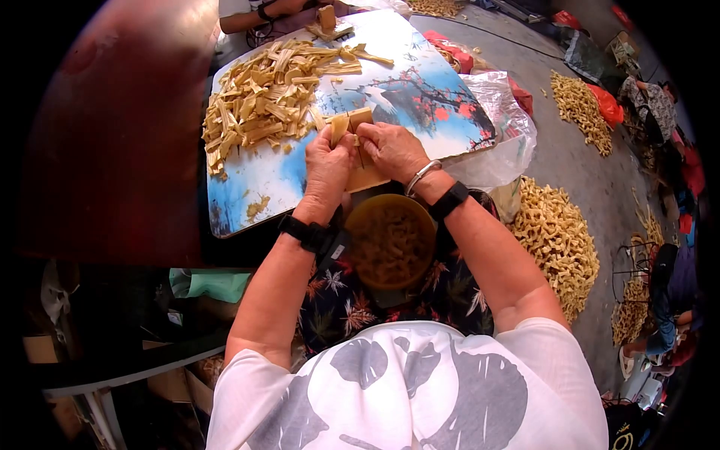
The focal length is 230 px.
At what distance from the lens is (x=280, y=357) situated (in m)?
0.271

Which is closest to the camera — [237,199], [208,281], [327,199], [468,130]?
[327,199]

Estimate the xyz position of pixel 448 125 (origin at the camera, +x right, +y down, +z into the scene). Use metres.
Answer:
(0.164, -0.221, 0.364)

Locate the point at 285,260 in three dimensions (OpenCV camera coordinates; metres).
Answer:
(-0.091, 0.019, 0.274)

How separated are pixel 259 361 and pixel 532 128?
80.2 cm

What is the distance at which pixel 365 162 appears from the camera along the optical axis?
35.6cm

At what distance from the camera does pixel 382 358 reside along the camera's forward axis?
0.248 metres

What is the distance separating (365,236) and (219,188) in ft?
1.365

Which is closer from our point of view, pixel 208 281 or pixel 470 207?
pixel 470 207

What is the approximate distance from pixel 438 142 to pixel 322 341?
1.376ft

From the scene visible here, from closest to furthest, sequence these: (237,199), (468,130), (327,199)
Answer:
(327,199), (468,130), (237,199)

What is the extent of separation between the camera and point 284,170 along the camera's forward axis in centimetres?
38.9

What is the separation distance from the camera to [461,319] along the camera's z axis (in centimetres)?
40.1

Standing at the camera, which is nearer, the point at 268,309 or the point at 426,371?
the point at 426,371

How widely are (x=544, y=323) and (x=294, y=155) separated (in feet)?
1.493

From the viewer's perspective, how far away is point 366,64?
1.299ft

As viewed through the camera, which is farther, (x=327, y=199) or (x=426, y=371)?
(x=327, y=199)

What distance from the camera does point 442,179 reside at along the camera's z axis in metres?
0.277

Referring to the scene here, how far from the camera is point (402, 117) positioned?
0.371 m

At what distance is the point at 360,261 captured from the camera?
66.0 cm

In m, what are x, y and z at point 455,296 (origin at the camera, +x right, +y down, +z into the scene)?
(0.188, 0.100, 0.420)

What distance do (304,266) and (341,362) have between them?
5.13 inches

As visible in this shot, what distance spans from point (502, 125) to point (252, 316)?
76.9 cm
